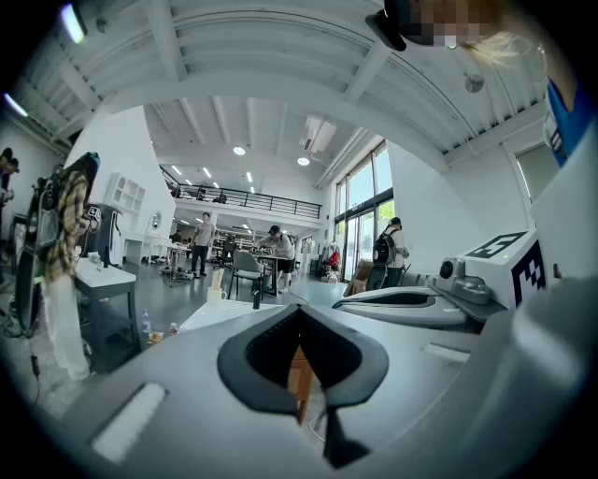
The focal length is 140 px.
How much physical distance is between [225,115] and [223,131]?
0.876m

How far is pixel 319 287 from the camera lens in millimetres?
3774

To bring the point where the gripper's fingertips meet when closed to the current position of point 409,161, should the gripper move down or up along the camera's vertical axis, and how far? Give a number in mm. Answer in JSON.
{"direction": "up", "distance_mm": 1594}

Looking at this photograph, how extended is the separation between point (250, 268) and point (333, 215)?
4.989 meters

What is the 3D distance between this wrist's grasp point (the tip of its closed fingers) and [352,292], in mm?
3029

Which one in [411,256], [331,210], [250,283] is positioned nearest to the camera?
[411,256]

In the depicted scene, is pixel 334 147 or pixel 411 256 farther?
pixel 334 147

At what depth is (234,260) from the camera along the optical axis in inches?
78.35

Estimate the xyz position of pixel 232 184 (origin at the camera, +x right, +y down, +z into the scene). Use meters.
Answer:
(-4.416, -3.389, 8.805)

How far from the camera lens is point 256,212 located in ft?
21.456

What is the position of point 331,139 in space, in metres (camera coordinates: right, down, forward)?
(1.404, -3.907, 5.092)

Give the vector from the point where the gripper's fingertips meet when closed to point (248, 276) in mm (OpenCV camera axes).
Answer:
(-765, 594, 1951)

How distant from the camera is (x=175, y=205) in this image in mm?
4207

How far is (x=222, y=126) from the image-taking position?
5.057 metres

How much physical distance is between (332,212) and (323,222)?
797mm

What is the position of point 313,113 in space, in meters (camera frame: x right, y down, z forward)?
(0.599, -4.444, 4.223)

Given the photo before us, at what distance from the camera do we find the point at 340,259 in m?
5.063

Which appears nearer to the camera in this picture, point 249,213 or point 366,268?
point 366,268

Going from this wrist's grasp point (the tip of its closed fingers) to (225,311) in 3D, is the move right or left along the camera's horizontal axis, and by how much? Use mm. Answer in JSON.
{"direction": "left", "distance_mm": 404}

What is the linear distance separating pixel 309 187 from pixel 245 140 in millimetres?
4169

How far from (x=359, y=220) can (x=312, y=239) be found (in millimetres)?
3337

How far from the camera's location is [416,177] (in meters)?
2.161

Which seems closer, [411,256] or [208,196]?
[411,256]

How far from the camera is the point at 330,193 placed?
6449mm

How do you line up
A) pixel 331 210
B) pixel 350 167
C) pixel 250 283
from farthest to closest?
pixel 331 210 → pixel 350 167 → pixel 250 283

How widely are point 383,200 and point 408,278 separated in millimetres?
2341

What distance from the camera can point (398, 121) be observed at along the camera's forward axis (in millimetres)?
1246
